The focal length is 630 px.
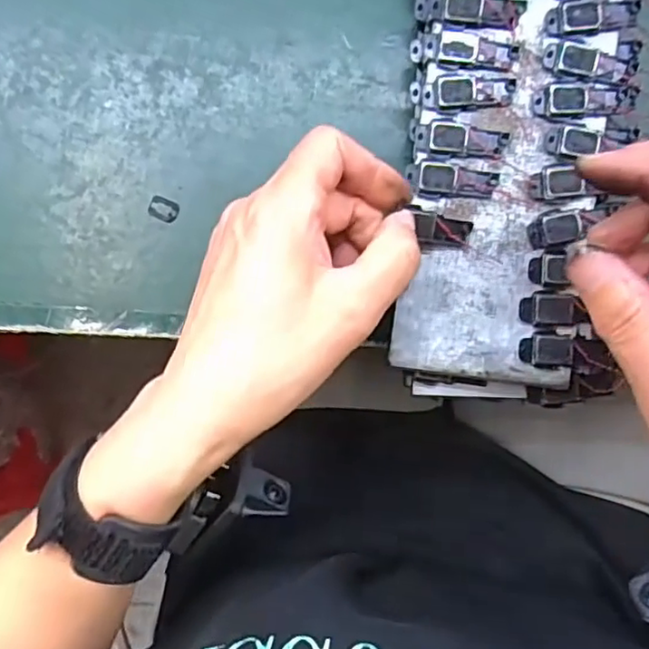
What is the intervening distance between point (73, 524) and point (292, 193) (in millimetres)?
147

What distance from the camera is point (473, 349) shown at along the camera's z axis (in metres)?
0.28

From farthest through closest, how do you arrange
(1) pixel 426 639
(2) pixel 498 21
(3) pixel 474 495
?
(3) pixel 474 495 → (2) pixel 498 21 → (1) pixel 426 639

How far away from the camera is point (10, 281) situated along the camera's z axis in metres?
0.31

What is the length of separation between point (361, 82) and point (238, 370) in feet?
0.54

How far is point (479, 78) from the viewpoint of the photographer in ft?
0.91

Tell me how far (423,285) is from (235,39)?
15.1 cm

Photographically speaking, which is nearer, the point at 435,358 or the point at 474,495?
the point at 435,358

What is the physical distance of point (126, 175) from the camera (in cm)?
31.0

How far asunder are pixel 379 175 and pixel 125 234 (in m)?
0.13

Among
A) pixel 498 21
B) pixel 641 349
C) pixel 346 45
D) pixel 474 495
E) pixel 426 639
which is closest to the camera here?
pixel 641 349

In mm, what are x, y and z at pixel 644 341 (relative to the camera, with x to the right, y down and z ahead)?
(102, 5, 201)

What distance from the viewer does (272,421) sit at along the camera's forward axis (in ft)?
0.76

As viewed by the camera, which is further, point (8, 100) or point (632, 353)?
point (8, 100)

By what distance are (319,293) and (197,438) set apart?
6.8 centimetres

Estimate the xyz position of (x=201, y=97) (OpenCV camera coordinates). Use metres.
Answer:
(-0.060, -0.111, 0.308)

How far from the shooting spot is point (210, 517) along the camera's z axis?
272 millimetres

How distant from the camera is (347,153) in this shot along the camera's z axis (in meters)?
0.25

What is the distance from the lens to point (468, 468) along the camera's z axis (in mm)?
441

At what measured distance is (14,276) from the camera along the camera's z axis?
31.4cm

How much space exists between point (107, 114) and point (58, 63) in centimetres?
3.5

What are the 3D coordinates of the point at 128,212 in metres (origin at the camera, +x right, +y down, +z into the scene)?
(-0.097, -0.055, 0.310)

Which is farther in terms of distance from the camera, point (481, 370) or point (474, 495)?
point (474, 495)
